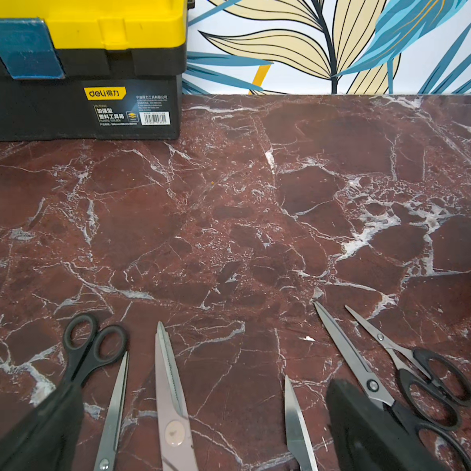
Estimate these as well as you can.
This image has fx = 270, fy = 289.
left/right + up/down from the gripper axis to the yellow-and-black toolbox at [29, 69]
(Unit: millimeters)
206 mm left, then 112 mm up
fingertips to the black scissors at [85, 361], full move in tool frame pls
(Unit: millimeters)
109 mm left, then 118 mm down, then 111 mm forward
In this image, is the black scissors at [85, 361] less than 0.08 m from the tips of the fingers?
no
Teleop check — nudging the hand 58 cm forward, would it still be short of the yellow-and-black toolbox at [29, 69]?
no
